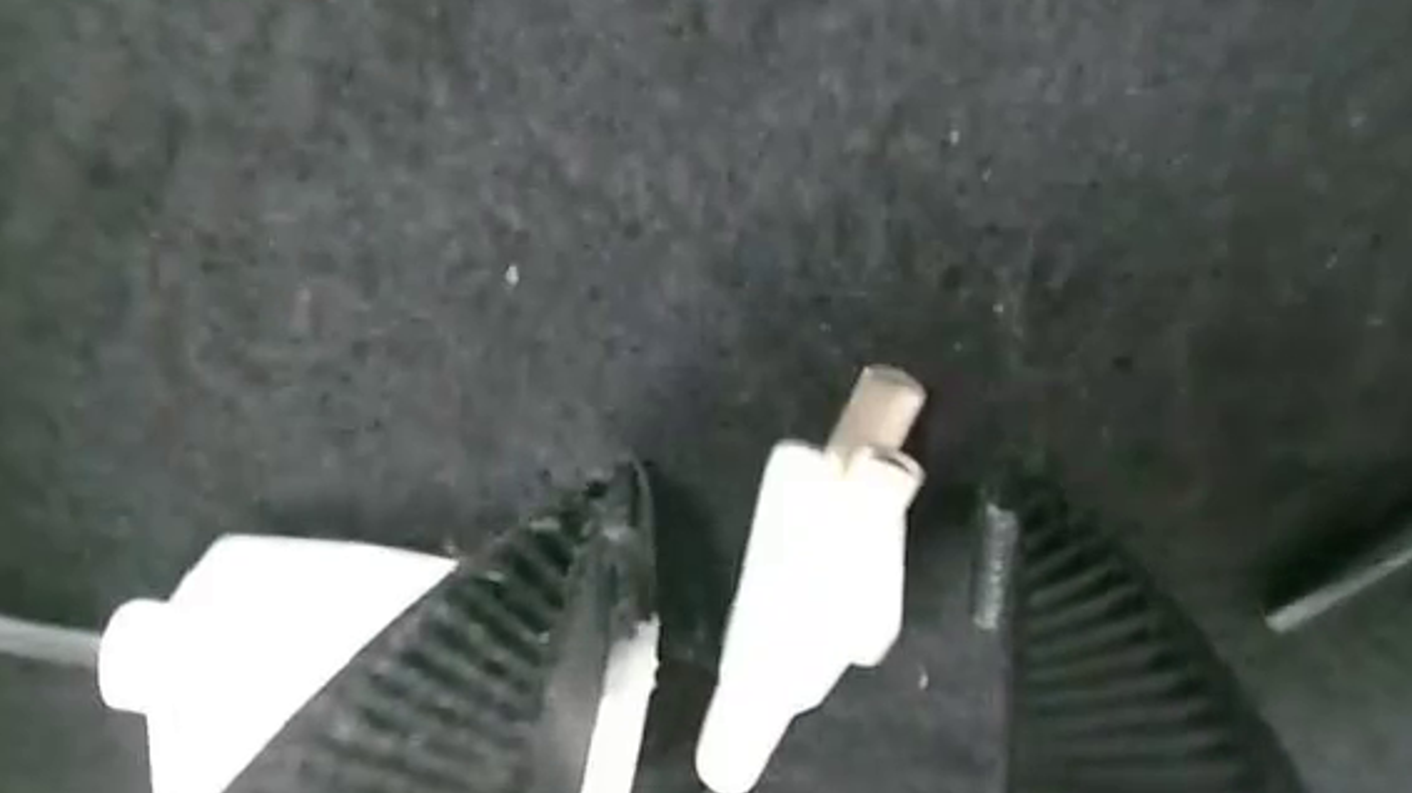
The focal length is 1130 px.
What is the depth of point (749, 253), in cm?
10.7
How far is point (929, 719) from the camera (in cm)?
12.9
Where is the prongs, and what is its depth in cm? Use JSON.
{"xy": [874, 417], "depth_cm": 11.1}
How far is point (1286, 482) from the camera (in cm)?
11.4
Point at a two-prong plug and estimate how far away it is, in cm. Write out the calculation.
Location: (812, 604)
Edges: (742, 567), (902, 606)
Apparent span = √((902 - 742)² + (606 - 567)²) = 165 px
Physical span ≈ 1.6 cm
Distance = focal length · physical span / apparent span = 1130 · 1.6 / 165 = 11.0 cm
